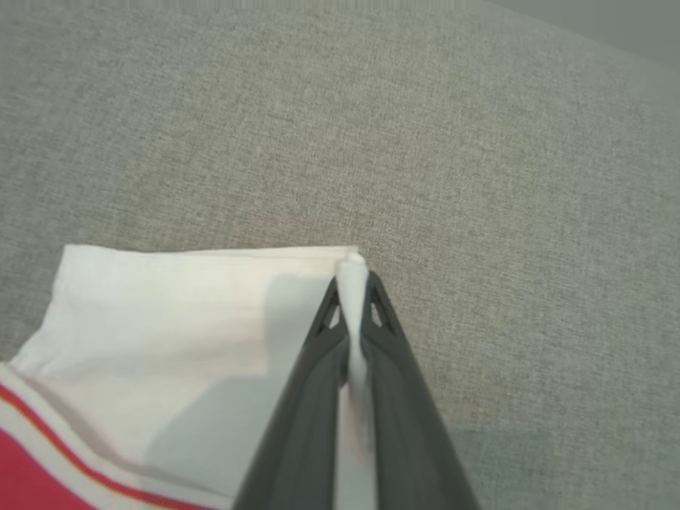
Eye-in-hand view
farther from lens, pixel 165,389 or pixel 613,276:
pixel 613,276
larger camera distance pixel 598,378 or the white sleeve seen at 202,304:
pixel 598,378
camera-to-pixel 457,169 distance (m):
0.153
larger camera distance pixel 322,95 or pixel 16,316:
pixel 322,95
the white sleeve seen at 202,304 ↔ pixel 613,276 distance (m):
0.173
